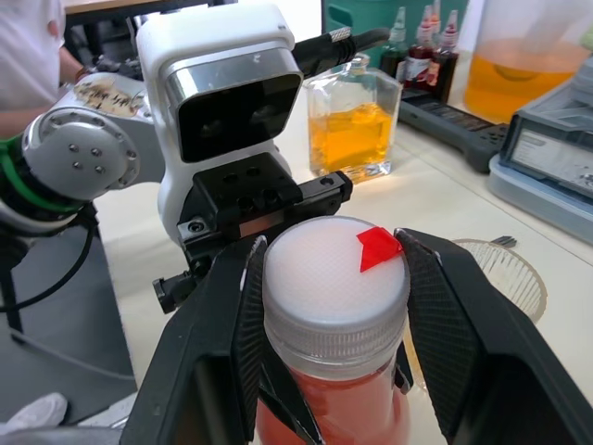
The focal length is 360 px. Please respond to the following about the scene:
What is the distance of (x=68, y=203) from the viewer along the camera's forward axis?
22.4 cm

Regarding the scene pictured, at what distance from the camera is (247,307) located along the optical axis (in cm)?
7.3

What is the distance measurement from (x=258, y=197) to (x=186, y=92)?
48 millimetres

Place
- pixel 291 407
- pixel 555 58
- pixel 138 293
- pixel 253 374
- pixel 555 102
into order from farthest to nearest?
1. pixel 555 58
2. pixel 555 102
3. pixel 138 293
4. pixel 291 407
5. pixel 253 374

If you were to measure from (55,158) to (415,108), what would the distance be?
0.437 metres

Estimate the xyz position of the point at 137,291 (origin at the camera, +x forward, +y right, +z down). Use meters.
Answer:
(0.323, -0.143, 0.063)

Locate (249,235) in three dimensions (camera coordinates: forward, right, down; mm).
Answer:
(134, -18, 5)

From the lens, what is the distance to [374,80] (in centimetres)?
38.7

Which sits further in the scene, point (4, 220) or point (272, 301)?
point (4, 220)

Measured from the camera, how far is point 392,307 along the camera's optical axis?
8.0cm

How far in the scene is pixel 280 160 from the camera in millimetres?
154

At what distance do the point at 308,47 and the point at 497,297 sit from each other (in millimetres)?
106

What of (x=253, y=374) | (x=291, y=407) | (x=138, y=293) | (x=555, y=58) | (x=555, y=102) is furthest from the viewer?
(x=555, y=58)

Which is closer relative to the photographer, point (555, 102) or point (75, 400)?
point (555, 102)

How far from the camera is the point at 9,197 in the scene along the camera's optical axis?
211 mm

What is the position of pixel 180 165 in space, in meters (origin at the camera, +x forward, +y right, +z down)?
(0.141, -0.046, -0.021)

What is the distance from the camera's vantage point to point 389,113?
401 mm

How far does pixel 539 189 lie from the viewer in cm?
36.6

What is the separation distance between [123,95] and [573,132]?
1.247 feet

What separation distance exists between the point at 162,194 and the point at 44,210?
0.124 metres

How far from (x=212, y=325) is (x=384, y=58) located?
0.575 m

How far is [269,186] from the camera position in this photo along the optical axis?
0.139m

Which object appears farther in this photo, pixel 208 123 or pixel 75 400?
pixel 75 400
